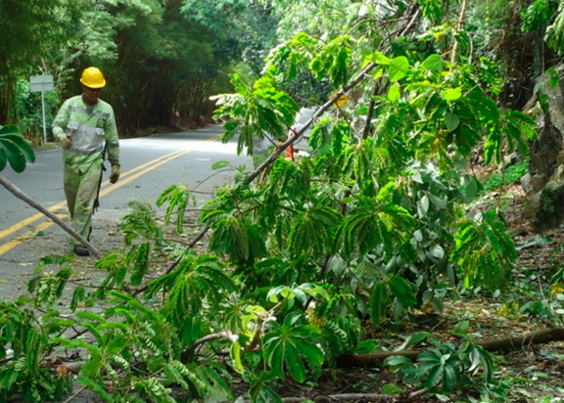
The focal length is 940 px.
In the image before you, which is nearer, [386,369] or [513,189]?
[386,369]

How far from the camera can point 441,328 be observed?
284 inches

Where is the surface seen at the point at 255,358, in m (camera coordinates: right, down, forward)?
(-0.14, 0.81, 4.81)

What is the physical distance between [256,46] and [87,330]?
148ft

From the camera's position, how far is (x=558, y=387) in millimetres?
5712

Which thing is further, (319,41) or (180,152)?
(180,152)

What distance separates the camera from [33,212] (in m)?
12.8

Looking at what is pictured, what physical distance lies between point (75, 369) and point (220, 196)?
4.29 feet

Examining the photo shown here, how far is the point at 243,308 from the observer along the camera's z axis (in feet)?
15.9

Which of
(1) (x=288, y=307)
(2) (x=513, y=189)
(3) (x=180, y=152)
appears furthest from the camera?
(3) (x=180, y=152)

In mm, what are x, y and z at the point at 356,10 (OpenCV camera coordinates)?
(519, -1328, 6486)

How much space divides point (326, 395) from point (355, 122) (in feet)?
6.54

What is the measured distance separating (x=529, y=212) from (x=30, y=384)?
835 centimetres

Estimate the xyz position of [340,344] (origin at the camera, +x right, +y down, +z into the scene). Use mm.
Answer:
(326, 805, 5281)

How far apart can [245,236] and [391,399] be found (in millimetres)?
1219

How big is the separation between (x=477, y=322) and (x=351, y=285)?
1960 millimetres

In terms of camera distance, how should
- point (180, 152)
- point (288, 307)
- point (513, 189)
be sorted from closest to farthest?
point (288, 307) < point (513, 189) < point (180, 152)

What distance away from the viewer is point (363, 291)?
636cm

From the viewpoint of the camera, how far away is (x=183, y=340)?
4851mm

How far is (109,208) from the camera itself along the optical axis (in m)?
14.2

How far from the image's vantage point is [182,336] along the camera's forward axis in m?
4.85

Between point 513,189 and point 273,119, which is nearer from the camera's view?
point 273,119

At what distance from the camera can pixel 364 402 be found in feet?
17.0
